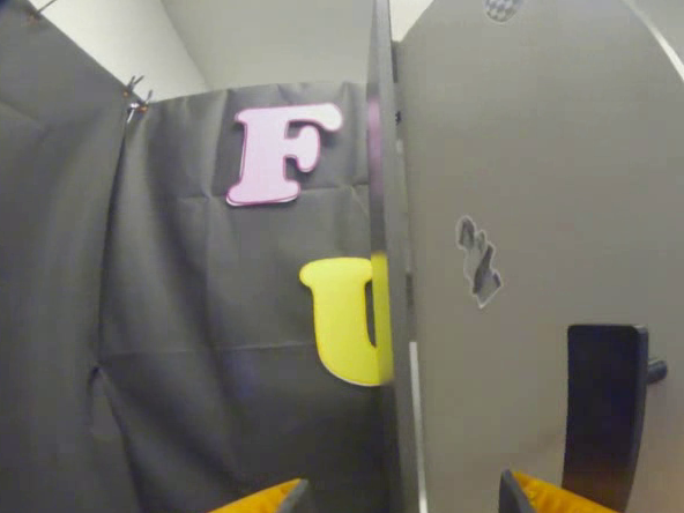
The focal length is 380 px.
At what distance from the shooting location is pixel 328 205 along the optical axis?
89.5cm

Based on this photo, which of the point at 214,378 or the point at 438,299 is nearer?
the point at 438,299

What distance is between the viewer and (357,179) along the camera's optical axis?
36.00 inches

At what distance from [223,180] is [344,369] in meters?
0.60

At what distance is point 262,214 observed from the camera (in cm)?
88.3

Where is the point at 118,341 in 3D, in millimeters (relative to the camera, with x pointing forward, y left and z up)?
(721, 529, -197)

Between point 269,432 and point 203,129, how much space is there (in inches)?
35.75

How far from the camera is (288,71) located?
7.652ft

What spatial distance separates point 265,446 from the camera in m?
0.73

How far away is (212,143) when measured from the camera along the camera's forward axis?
931 millimetres

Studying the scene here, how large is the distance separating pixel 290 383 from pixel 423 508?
534mm

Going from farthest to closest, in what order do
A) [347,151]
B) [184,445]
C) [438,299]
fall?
[347,151]
[184,445]
[438,299]

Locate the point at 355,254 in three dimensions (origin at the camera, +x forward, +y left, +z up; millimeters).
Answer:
(860, -30, 5)

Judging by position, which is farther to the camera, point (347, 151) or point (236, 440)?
point (347, 151)

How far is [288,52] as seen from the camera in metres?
2.13

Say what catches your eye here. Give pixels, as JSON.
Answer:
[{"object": "dark handle", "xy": [603, 416]}]

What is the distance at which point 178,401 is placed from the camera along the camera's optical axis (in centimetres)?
71.8

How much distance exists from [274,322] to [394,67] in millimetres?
637
